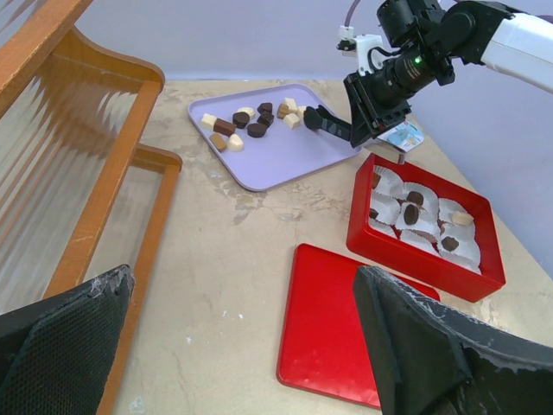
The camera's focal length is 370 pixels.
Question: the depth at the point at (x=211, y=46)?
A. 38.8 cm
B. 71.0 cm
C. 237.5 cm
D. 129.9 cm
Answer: B

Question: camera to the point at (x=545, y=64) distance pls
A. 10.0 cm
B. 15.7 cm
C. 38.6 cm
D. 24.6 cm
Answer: C

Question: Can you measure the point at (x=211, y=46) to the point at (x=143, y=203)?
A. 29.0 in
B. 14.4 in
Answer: B

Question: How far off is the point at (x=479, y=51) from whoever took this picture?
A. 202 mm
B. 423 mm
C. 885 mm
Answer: B

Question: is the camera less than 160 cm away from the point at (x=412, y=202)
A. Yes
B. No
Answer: A

